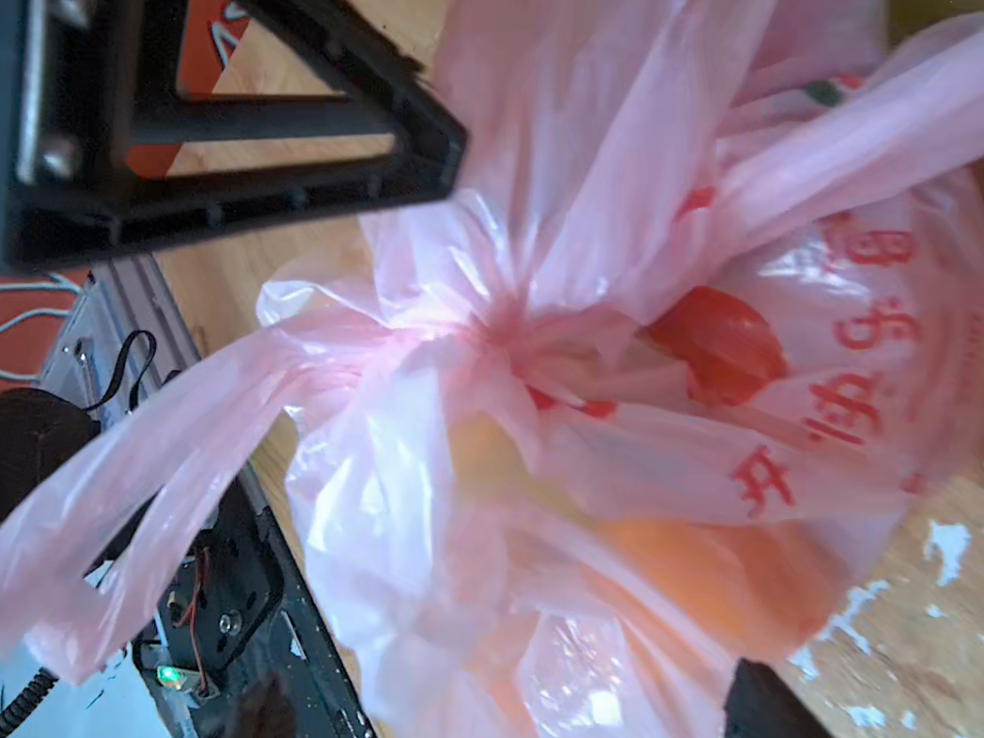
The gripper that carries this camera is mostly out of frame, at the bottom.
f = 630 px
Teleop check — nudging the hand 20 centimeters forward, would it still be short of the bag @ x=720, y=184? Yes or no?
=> No.
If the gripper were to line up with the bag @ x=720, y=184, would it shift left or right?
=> Right.
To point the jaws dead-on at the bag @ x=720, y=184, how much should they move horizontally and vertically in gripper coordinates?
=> 4.9 centimeters to the right; 5.2 centimeters up.
